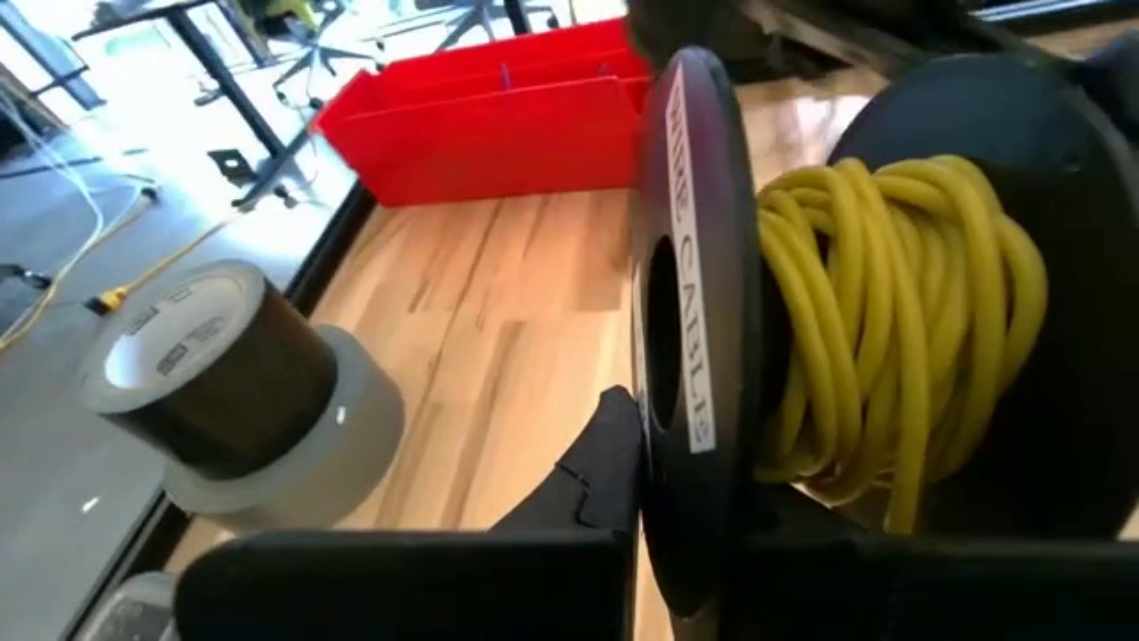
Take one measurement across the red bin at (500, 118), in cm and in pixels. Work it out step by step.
Actual size ≈ 14.0 cm
Edge pixels: (473, 46), (498, 196)
Apparent size = √((498 - 473)² + (196 - 46)²) = 152 px
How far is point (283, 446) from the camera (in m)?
0.325
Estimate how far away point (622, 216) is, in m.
0.475
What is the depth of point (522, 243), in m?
0.486
